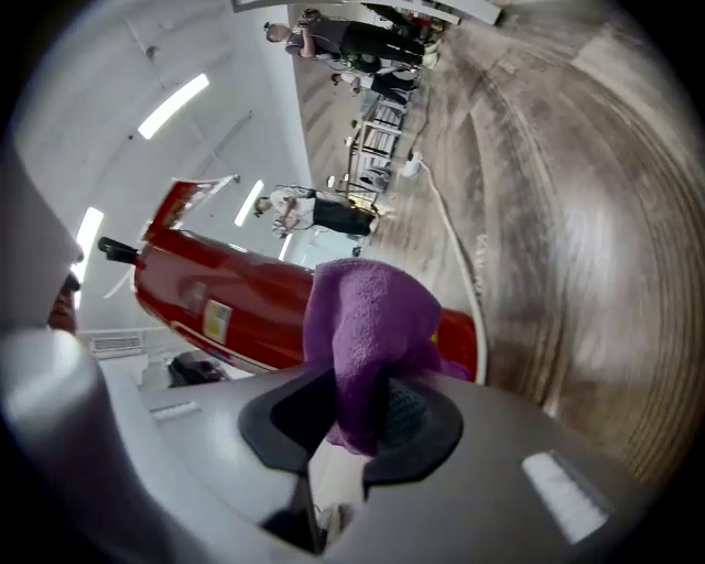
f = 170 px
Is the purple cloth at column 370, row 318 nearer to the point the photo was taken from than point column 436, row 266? yes
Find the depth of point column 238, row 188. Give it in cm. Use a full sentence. The estimated depth of point column 238, row 188 from the camera is 339.9 cm.
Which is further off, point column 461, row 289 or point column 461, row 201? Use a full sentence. In terms of distance to the camera, between point column 461, row 289 and point column 461, row 201 the larger belongs to point column 461, row 201.
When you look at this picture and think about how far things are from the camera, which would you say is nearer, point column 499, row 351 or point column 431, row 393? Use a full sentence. Of point column 499, row 351 and point column 431, row 393, nearest the camera position is point column 431, row 393.
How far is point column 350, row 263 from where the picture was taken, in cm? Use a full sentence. In camera coordinates, point column 350, row 263 has a depth of 9.9 cm.
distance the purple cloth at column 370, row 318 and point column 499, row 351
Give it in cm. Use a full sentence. Taking depth into account, the purple cloth at column 370, row 318 and point column 499, row 351 are 12.7 cm apart.
